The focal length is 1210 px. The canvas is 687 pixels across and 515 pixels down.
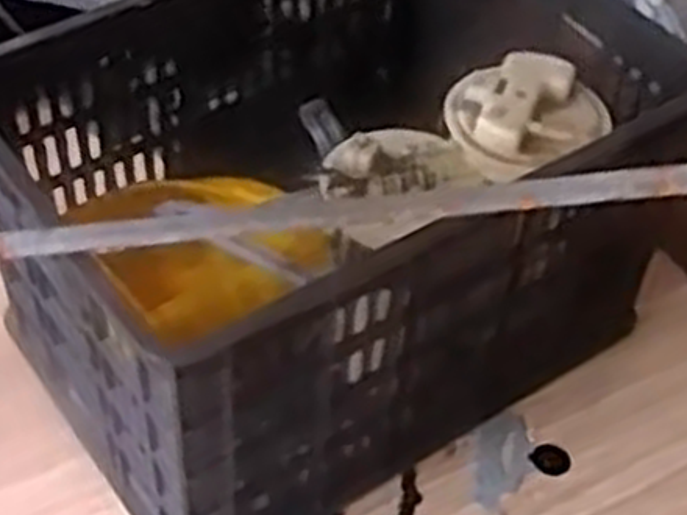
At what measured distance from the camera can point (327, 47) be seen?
3.704ft

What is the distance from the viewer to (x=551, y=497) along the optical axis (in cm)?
95.1

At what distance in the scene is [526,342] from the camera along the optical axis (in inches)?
38.83

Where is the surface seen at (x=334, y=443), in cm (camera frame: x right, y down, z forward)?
(-0.7, 14.1, 92.0)

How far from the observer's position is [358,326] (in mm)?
802

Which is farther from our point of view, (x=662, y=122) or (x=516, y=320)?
(x=516, y=320)

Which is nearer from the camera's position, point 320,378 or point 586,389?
point 320,378

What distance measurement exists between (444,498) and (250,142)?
40.2 centimetres

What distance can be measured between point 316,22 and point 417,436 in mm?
379

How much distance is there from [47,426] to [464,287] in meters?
0.37

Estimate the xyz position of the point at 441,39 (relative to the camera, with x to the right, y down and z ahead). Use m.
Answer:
(0.093, -0.208, 1.159)

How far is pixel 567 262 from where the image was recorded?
0.97 metres

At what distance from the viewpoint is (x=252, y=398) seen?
771 millimetres

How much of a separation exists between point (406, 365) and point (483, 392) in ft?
0.41

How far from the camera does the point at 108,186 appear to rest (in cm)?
102.3

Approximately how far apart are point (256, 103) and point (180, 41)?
0.15 metres

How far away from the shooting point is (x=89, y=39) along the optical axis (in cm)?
93.0

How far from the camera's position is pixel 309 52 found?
1.13 meters

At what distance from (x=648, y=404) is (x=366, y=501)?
9.86 inches

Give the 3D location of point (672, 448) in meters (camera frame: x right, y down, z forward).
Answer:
(0.260, 0.152, 0.992)
